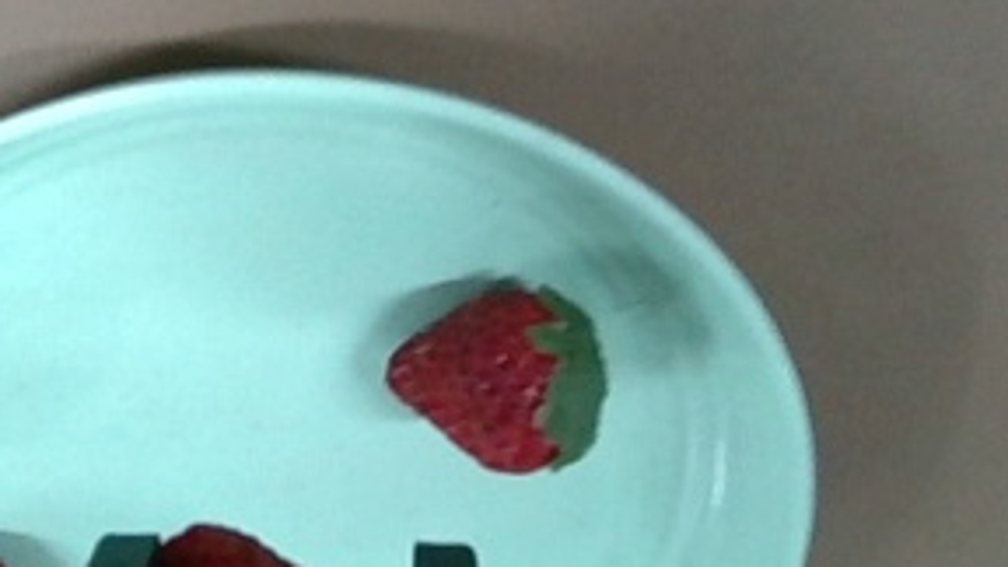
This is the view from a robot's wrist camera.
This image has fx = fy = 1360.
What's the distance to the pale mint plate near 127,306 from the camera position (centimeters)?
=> 24.1 centimeters.
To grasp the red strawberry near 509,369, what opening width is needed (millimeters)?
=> 33 millimeters.
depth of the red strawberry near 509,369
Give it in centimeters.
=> 23.0 centimeters.
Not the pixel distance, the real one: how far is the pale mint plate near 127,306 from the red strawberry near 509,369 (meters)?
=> 0.068 meters.
